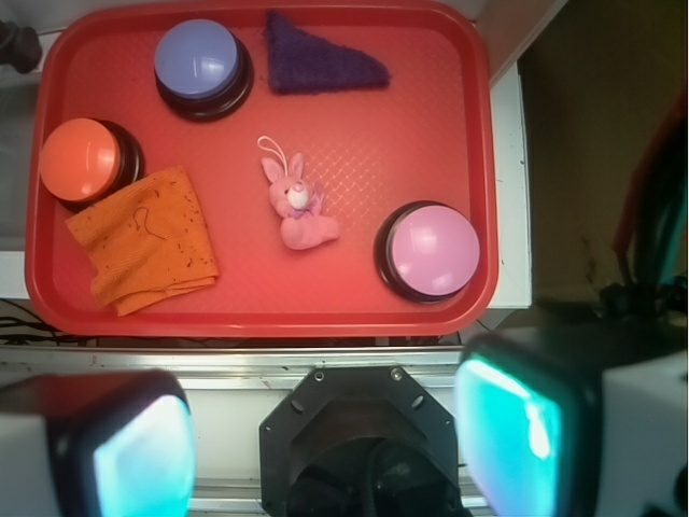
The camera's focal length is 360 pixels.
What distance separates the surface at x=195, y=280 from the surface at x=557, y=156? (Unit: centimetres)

approximately 32.8 cm

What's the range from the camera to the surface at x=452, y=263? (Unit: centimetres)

approximately 27.0 cm

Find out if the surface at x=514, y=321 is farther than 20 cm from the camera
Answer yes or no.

yes

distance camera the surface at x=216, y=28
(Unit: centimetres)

approximately 26.7 cm

